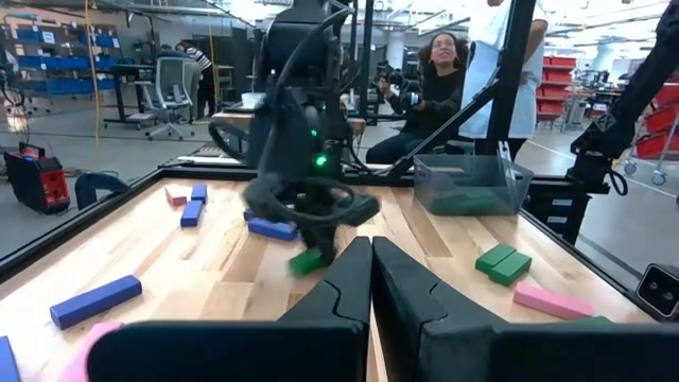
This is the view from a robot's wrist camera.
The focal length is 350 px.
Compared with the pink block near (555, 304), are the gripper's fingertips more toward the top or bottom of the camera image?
top
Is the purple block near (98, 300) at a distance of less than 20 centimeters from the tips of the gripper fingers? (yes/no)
no
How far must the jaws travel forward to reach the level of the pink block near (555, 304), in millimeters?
about 216 millimeters
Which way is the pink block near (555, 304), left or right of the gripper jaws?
right
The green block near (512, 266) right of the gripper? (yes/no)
yes
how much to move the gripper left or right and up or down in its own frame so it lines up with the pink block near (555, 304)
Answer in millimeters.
225 millimeters to the right; 187 millimeters down
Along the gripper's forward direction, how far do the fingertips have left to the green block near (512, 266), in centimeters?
about 28.9 centimeters
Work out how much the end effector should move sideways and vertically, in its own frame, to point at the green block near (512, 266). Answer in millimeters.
211 millimeters to the right; 185 millimeters down
